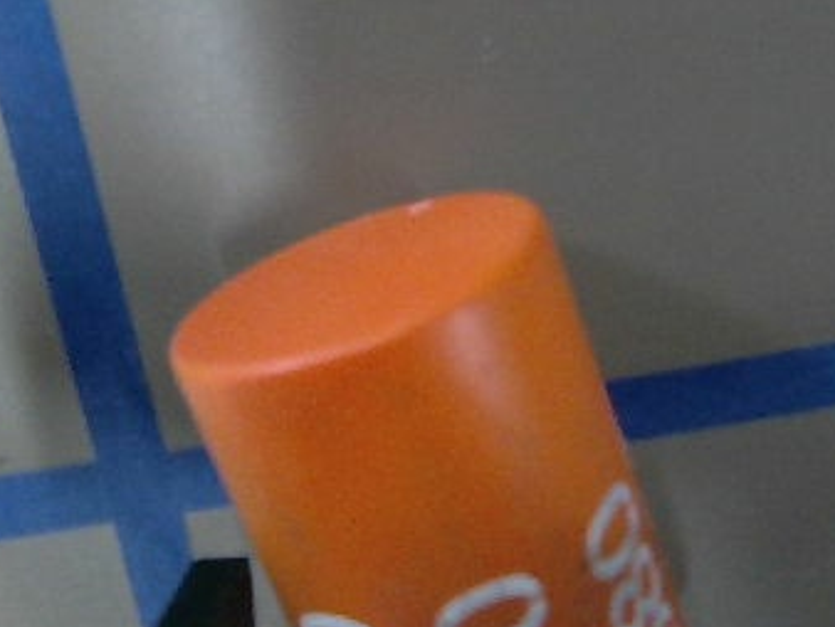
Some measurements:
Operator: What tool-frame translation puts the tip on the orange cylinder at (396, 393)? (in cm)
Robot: That's 2.5 centimetres to the left, 3.9 centimetres up and 4.2 centimetres back.
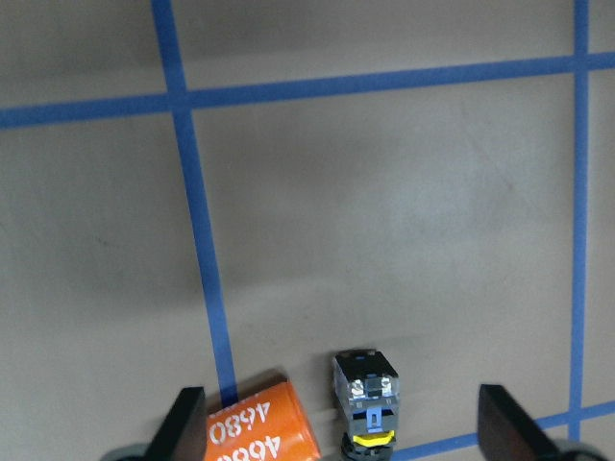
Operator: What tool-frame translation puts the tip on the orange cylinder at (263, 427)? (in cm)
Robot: That's 3.6 centimetres to the left, 5.0 centimetres down and 6.4 centimetres forward.
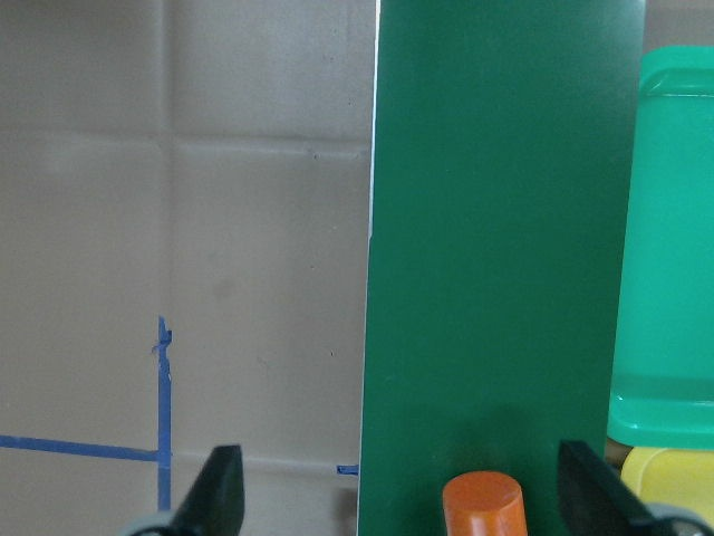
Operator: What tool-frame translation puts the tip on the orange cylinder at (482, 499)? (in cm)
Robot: That's 5.7 centimetres to the right, 8.3 centimetres down and 12.3 centimetres forward.
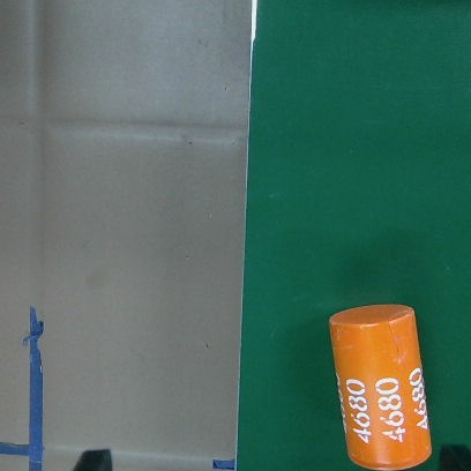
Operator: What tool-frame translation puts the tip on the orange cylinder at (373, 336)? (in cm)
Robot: That's 5.7 centimetres to the right, 1.5 centimetres up and 10.5 centimetres forward.
